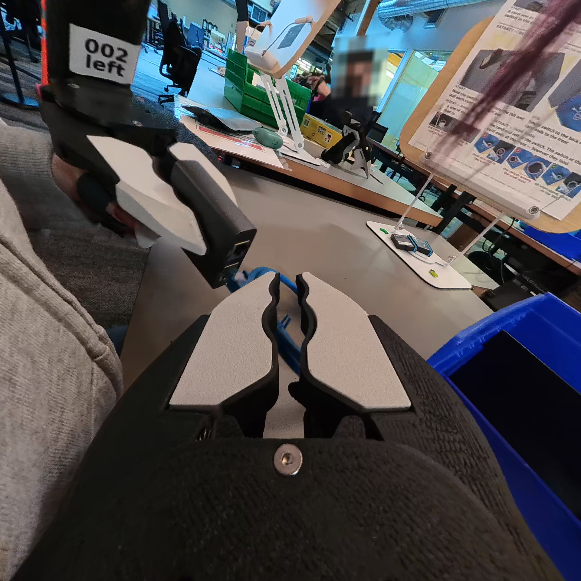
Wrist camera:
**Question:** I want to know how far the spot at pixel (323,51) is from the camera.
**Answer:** 4.99 metres.

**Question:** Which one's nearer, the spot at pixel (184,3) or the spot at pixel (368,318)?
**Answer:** The spot at pixel (368,318), it seems.

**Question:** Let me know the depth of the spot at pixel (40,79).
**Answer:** About 2.39 metres.

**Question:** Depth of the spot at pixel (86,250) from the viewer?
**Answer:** I'd say 1.10 metres.

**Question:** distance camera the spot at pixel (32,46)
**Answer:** Close to 2.72 metres.

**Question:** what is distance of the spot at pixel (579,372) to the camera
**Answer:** Roughly 0.28 metres from the viewpoint.

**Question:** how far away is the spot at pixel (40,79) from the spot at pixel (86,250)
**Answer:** It comes to 2.74 metres.

